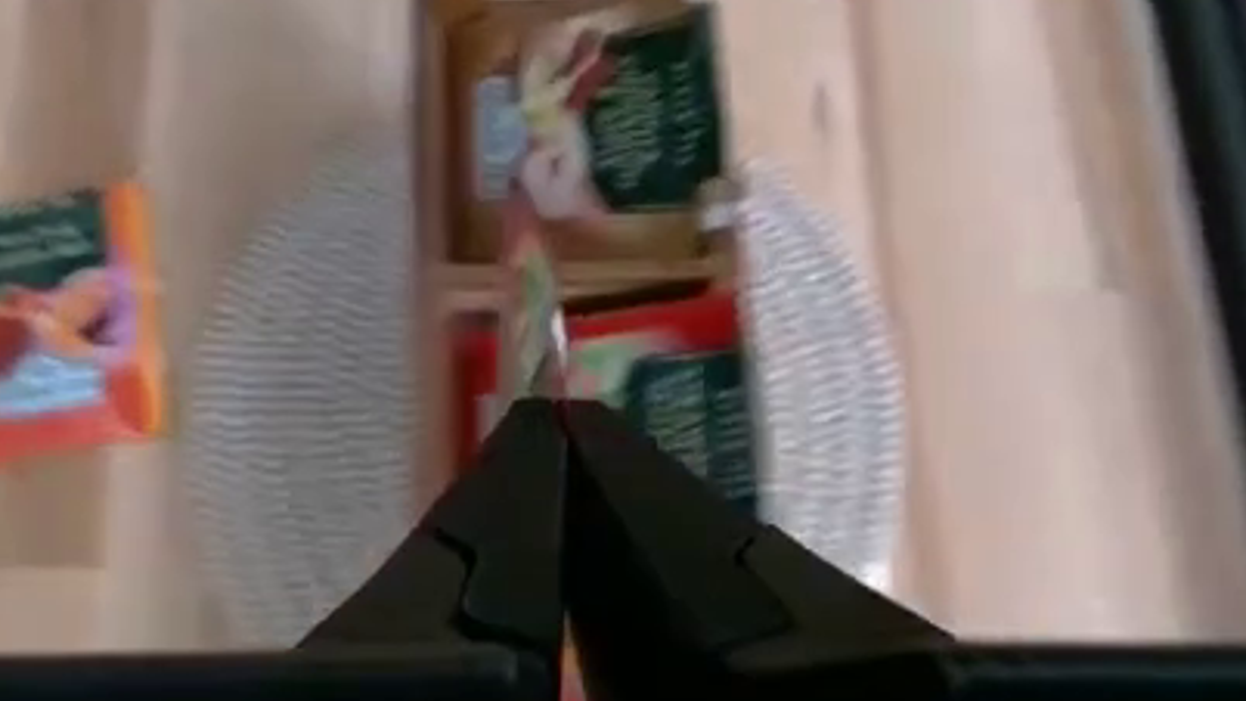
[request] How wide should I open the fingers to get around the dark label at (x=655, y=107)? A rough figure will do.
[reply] About 31 millimetres.
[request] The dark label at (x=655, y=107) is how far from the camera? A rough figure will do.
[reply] About 233 millimetres.
